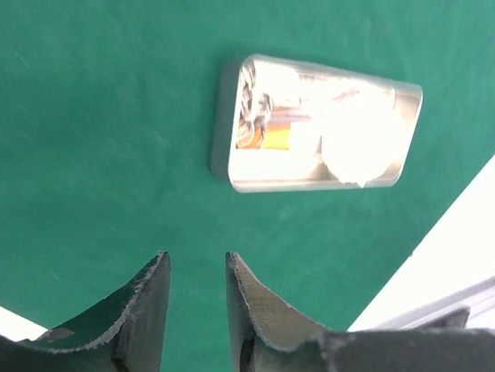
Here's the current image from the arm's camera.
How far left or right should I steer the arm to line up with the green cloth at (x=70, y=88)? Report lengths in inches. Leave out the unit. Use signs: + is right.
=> -3.0
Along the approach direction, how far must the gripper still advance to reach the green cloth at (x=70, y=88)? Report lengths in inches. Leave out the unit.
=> 3.9
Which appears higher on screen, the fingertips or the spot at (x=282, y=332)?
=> the fingertips
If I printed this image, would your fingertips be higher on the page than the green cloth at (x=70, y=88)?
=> no
